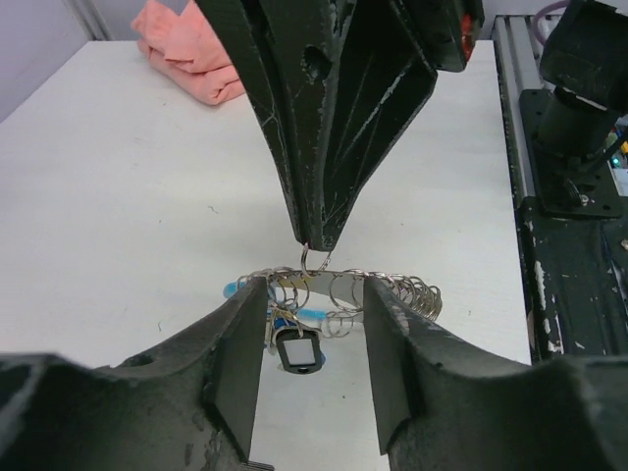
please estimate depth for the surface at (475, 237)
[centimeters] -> About 35.9 cm.
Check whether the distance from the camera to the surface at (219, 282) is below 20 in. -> Yes.
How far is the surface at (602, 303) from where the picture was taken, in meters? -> About 0.305 m.
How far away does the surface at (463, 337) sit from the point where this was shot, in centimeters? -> About 30.4 cm.
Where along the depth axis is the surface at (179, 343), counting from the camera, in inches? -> About 3.3 in.
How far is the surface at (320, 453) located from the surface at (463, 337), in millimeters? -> About 140 mm.
